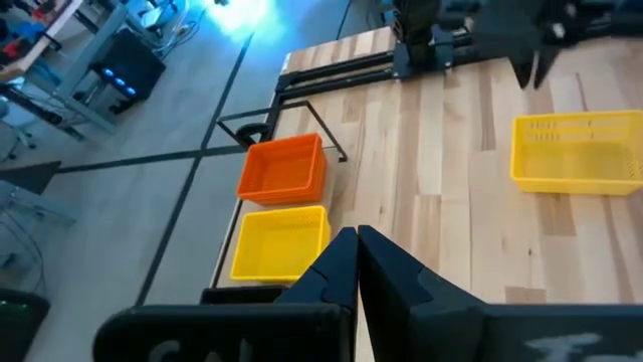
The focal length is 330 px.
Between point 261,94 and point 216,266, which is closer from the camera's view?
point 216,266

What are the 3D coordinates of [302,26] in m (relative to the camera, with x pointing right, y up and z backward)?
(-0.187, 1.349, -2.772)

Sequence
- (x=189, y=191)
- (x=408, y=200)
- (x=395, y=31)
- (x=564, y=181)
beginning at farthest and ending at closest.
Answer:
(x=189, y=191), (x=395, y=31), (x=408, y=200), (x=564, y=181)

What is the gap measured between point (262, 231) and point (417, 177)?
0.299m

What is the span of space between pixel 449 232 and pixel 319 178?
0.784 ft

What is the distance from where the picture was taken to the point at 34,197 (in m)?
2.610

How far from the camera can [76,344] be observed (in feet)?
6.614

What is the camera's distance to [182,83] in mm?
3221

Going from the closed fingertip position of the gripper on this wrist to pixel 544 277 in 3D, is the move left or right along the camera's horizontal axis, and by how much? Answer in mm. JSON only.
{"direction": "right", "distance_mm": 284}

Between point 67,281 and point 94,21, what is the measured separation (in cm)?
286.0

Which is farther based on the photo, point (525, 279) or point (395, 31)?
point (395, 31)

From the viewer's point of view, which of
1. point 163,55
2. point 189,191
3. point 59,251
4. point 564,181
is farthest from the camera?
point 163,55

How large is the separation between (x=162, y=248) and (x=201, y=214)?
34.3 cm

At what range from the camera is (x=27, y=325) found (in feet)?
7.214

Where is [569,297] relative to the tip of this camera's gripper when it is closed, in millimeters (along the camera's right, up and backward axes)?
(302, -125, -301)

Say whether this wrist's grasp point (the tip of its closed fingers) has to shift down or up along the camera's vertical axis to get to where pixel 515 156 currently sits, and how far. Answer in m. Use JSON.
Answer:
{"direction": "up", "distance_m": 0.061}

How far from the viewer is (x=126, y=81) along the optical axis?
3.250 meters

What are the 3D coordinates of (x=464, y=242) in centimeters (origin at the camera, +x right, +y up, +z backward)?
(21.5, -9.0, -49.7)

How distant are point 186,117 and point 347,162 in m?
2.555

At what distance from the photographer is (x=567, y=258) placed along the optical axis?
43.1cm

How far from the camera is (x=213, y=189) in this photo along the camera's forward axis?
2.178m

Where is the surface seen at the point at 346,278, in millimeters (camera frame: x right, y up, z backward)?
(5, -20, -69)

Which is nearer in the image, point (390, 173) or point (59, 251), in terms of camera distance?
point (390, 173)

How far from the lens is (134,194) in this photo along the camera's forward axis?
2574 millimetres

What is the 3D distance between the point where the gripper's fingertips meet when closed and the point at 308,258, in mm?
461

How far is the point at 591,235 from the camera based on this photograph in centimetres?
43.2

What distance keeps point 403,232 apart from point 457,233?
0.281 feet
